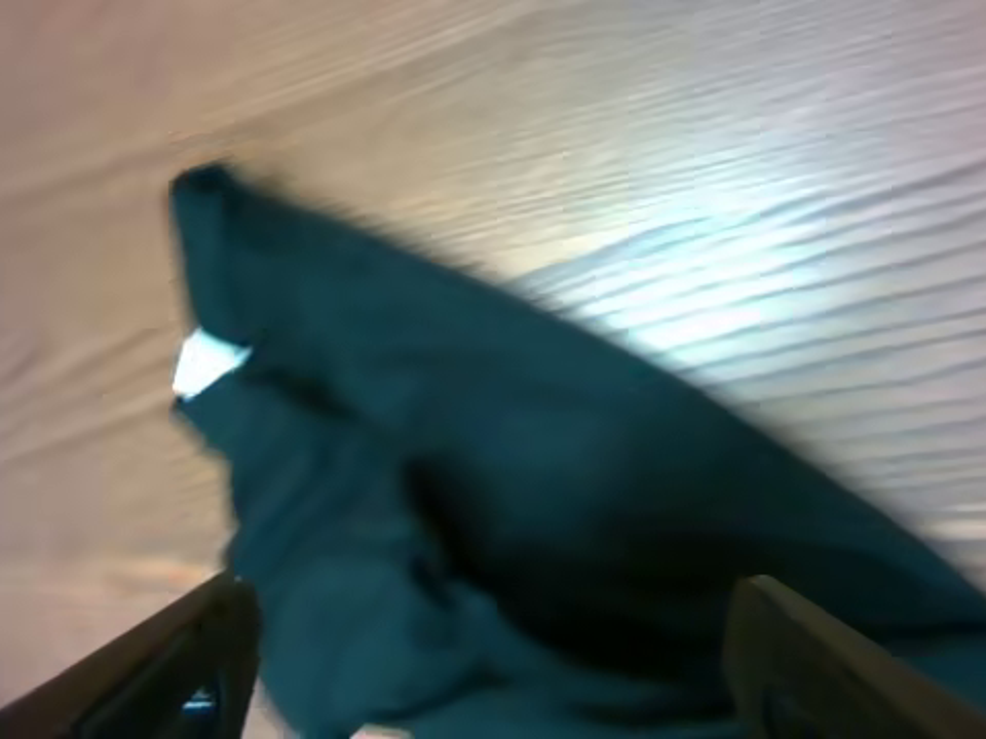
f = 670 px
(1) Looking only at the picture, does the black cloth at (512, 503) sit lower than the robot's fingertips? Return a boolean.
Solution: false
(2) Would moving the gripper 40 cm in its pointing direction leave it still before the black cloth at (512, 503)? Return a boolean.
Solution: false
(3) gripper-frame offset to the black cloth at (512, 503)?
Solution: right by 0.8 cm; down by 9.8 cm; forward by 16.0 cm
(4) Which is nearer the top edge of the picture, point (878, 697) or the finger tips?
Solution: the finger tips
